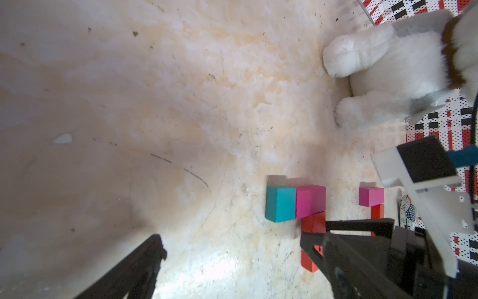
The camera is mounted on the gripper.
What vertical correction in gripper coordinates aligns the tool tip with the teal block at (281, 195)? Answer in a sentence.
The TCP, moving up or down in the end effector's frame to center on the teal block at (281, 195), needs to go 2.3 centimeters down.

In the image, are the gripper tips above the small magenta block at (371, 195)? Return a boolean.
False.

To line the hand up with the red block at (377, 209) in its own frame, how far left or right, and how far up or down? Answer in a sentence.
To center the red block at (377, 209) on the tool axis, the gripper moves 27.3 centimeters to the right and 16.5 centimeters down.

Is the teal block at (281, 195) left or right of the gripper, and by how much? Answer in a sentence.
Measured sideways from the fingers, the position of the teal block at (281, 195) is 3.9 centimeters to the right.

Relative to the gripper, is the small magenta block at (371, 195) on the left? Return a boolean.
False

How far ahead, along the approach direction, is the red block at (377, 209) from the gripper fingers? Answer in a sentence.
Measured along the approach axis, the fingertips are short of the red block at (377, 209) by 18.4 centimeters.

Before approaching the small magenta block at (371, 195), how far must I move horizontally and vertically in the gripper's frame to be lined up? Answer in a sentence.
The sideways and vertical offset from the gripper's axis to the small magenta block at (371, 195) is 23.5 centimeters to the right and 12.0 centimeters down.

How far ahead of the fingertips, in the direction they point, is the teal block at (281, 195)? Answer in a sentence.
Depth-wise, along the approach, the teal block at (281, 195) lies in front of the fingers by 6.2 centimeters.

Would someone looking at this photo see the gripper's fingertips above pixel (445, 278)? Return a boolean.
True.

